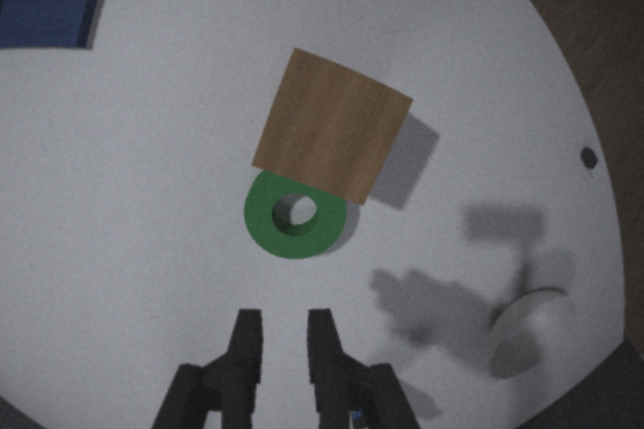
Operator: what's the forward distance to pixel 433,110 from the fingertips along the approach axis
Robot: 4.4 in
Operator: How far in front of the end effector tip, along its axis, is the roll of tape at 286,233?
Robot: 4.0 in
Operator: From the wrist cam's point of view, where is the plug at 591,161 relative to the gripper's aim, horizontally and vertically?
Robot: Right: 11.1 in, up: 2.7 in
Operator: Determine whether pixel 401,41 is within 9 in of the end-effector fingertips. Return a boolean.
Robot: True
Operator: In this image, how far are the gripper's fingertips from the cube at 330,127?
Robot: 3.6 in
Operator: Fingers closer to pixel 320,187 or the bowl at 529,333?
Robot: Pixel 320,187
